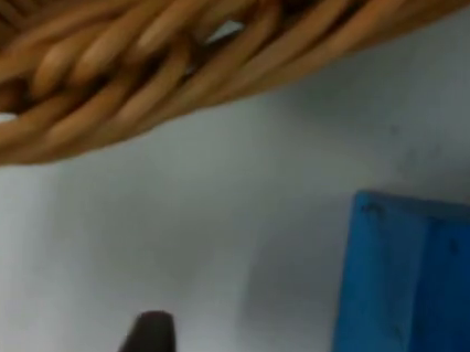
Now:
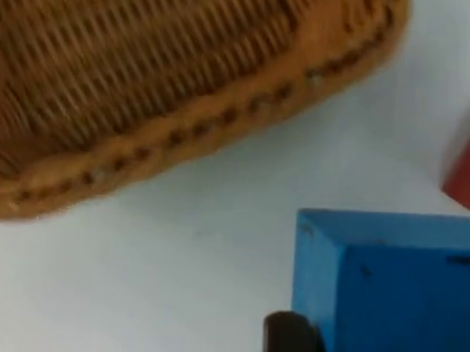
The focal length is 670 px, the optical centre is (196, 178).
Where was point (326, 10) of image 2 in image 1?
out of view
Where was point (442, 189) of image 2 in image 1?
out of view
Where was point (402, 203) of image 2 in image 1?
out of view
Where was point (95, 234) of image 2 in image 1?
[192, 156]
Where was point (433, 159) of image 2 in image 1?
out of view
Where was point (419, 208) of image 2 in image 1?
out of view
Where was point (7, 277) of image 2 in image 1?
[23, 241]
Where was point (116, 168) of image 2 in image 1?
[280, 14]
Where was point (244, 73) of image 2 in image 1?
out of view
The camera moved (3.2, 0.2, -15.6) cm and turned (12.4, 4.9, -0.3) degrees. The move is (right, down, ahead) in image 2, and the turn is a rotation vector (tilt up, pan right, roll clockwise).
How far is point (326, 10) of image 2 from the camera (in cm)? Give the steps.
Same point in image 1: out of view, so can't triangulate
Depth by eye ≈ 28.5 cm
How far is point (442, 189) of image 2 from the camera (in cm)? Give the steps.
Same point in image 1: out of view, so can't triangulate
Depth by eye ≈ 31.1 cm
